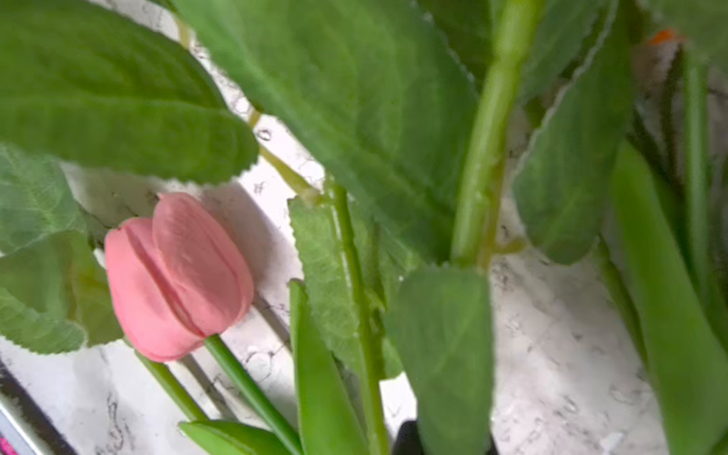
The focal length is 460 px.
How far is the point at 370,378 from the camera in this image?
0.359 ft

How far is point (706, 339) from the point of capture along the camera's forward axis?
3.61 inches

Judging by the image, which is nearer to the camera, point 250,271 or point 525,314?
point 525,314

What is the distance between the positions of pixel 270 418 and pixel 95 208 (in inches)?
3.72

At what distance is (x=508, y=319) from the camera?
0.14 m

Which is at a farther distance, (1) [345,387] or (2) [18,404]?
(2) [18,404]

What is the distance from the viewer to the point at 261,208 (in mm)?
159

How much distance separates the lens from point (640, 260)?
0.317ft

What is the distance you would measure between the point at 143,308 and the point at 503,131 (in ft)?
0.38

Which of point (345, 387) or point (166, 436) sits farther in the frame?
point (166, 436)

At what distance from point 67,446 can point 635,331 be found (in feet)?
0.72

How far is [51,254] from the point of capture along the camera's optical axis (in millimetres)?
149

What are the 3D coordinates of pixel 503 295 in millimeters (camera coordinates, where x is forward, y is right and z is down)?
(137, 43, 19)

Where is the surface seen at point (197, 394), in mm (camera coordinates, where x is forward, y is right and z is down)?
(183, -58, 56)

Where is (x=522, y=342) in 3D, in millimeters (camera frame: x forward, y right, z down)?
(138, 49, 32)

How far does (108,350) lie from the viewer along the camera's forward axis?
0.634 feet

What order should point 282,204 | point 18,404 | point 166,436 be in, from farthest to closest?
point 18,404, point 166,436, point 282,204

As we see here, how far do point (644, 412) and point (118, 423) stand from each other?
0.19 metres

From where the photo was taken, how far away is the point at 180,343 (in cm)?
14.0

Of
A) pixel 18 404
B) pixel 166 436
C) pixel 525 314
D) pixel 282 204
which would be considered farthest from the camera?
pixel 18 404

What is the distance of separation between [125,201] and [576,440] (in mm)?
169

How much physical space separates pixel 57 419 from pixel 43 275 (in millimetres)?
89

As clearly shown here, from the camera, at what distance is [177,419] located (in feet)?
0.62
